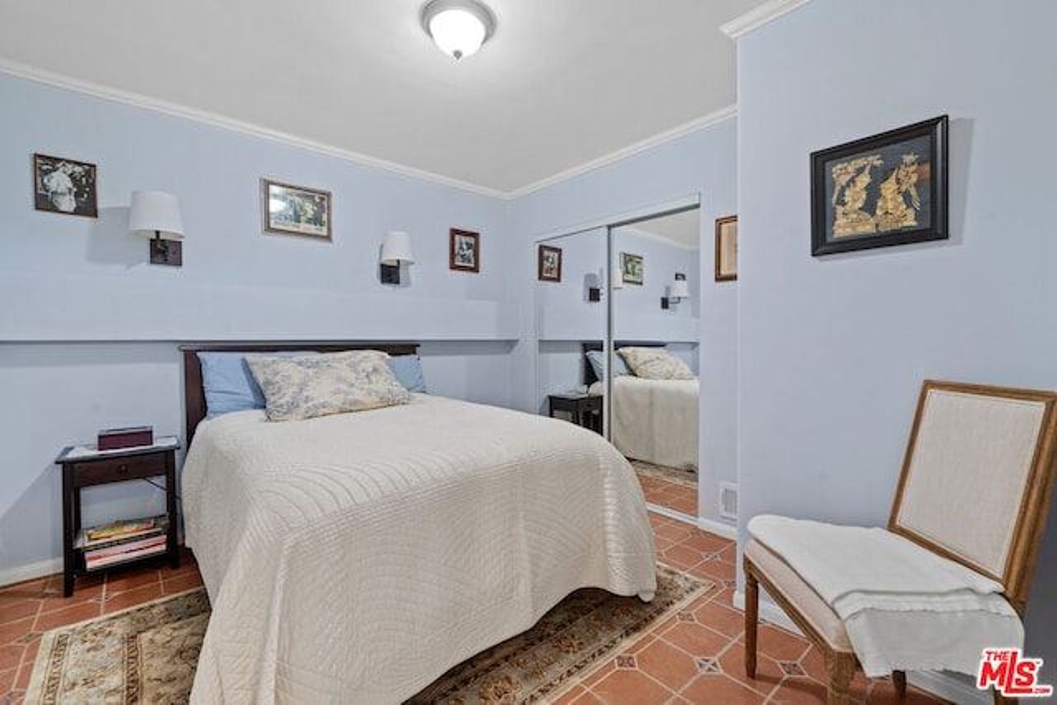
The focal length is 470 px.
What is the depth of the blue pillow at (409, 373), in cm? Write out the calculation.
Edge pixels: (410, 354), (410, 392)
True size ≈ 26.6 cm
Size in the image = 392 - 354 = 38 px
Depth = focal length × true size / size in the image = 470 × 26.6 / 38 = 329.0 cm
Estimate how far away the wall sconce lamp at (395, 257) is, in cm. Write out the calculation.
Edge pixels: (397, 230), (397, 285)
True size ≈ 39.8 cm
Size in the image = 285 - 230 = 55 px
Depth = focal length × true size / size in the image = 470 × 39.8 / 55 = 340.1 cm
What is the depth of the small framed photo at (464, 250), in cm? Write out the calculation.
Edge pixels: (464, 229), (464, 271)
True size ≈ 35.3 cm
Size in the image = 271 - 229 = 42 px
Depth = focal length × true size / size in the image = 470 × 35.3 / 42 = 395.0 cm
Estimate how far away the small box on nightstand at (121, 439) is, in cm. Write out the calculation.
Edge pixels: (96, 441), (153, 435)
True size ≈ 28.2 cm
Size in the image = √((153 - 96)² + (441 - 435)²) = 57 px
Depth = focal length × true size / size in the image = 470 × 28.2 / 57 = 232.5 cm
